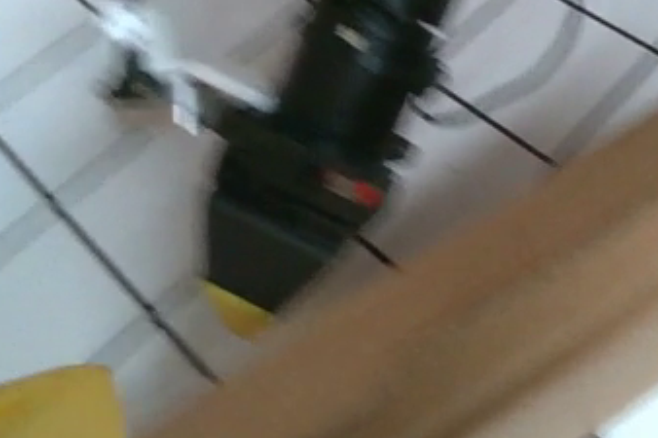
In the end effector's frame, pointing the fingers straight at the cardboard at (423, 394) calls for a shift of 0.005 m left and 0.071 m down.
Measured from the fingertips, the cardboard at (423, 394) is 0.101 m away.
